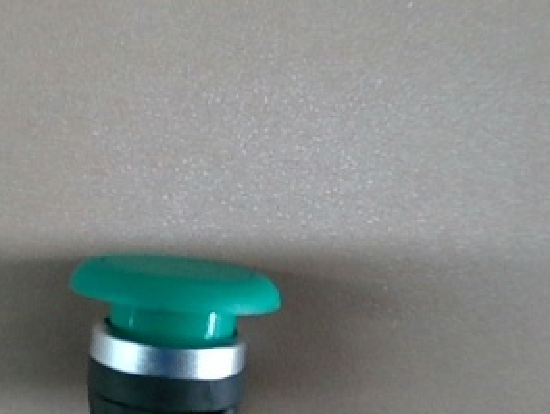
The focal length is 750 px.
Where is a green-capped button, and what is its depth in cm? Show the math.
Position in the image: (170, 301)
Opposite edges: (80, 294), (275, 309)
Apparent size = sqrt((275 - 80)^2 + (309 - 294)^2) = 196 px
True size: about 3.7 cm
Distance = focal length * true size / apparent size = 750 * 3.7 / 196 = 14.2 cm
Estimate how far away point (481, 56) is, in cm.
15.4
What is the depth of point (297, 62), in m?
0.16
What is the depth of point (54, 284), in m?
0.16
